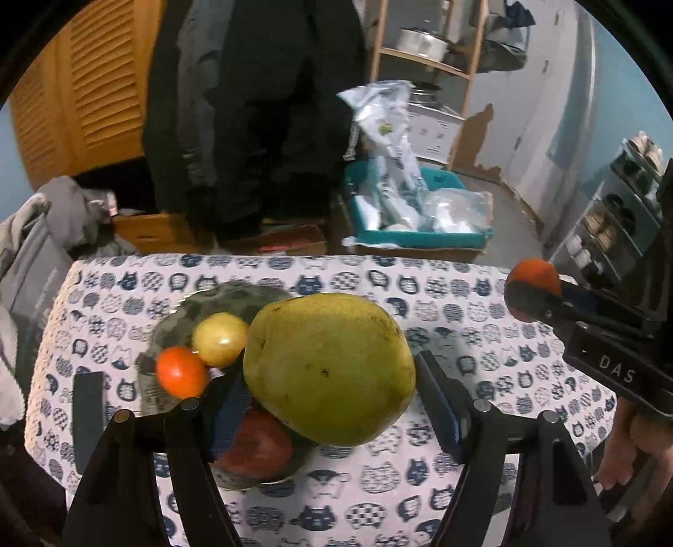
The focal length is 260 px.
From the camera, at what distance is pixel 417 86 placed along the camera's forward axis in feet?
2.073

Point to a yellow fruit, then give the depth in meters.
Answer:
(221, 339), 0.258 meters

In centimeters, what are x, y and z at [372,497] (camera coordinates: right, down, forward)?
(4.0, 22.5, 20.1)

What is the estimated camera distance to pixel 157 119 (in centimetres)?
35.9

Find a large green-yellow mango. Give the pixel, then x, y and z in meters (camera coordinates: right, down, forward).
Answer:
(330,368), at (-0.001, 0.026, 0.076)

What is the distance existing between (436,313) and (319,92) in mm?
468

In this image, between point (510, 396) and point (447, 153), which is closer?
point (510, 396)

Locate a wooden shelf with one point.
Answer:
[420, 60]

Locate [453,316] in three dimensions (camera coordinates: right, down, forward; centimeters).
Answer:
(18.8, 5.1, 37.7)

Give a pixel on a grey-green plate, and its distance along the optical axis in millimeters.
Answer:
(236, 295), 352 millimeters

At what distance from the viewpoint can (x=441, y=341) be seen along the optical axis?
0.344 m

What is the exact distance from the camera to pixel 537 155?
1.197m

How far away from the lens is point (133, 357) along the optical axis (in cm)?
28.0

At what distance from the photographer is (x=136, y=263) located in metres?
0.345

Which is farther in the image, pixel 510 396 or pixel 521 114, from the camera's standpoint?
pixel 521 114

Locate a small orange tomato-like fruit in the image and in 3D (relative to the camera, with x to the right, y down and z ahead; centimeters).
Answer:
(181, 373), at (-16.7, 9.7, 23.4)

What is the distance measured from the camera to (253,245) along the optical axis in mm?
784

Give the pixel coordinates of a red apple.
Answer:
(257, 446)

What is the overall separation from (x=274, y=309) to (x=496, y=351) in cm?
39.7

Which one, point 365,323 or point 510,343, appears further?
point 510,343

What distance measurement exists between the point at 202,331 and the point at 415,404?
26.4cm

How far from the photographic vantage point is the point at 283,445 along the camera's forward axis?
19.7cm

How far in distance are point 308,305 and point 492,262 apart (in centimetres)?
122.3
